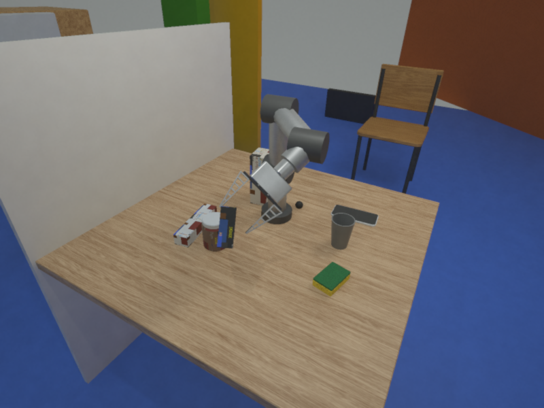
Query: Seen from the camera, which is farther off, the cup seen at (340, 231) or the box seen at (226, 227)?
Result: The cup
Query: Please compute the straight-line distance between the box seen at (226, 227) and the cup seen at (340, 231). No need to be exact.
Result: 386 mm
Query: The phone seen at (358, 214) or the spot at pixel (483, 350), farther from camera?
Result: The spot at pixel (483, 350)
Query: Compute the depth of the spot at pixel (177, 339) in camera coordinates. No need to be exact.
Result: 757 mm
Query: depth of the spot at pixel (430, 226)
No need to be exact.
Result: 1154 mm
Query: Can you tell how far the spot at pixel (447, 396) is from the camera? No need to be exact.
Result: 1270 mm
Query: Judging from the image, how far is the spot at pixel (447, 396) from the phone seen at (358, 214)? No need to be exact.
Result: 781 mm
